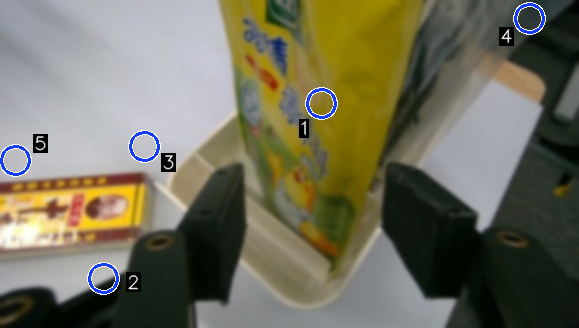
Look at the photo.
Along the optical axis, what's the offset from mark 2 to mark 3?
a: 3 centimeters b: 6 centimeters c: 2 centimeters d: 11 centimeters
b

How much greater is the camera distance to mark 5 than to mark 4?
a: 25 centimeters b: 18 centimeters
b

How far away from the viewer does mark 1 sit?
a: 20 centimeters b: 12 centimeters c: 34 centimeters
b

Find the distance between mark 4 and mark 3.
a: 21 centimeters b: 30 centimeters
b

